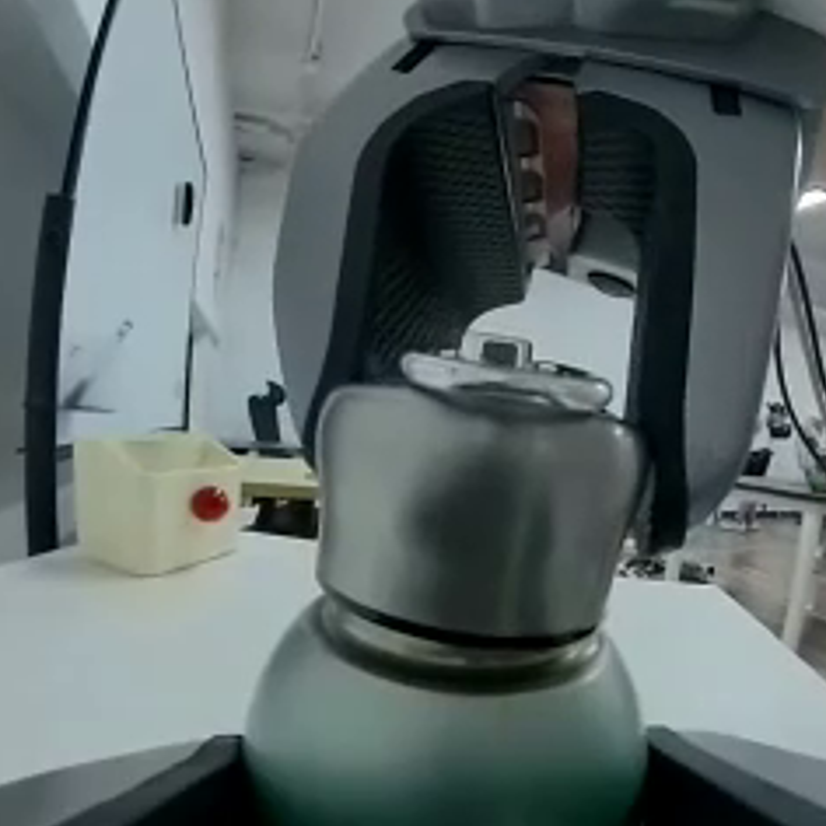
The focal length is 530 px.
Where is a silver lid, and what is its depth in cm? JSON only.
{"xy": [481, 498], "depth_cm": 7.2}
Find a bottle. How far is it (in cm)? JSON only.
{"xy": [442, 740], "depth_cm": 7.4}
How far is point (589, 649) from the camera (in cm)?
8.5
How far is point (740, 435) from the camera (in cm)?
7.5
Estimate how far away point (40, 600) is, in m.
0.306
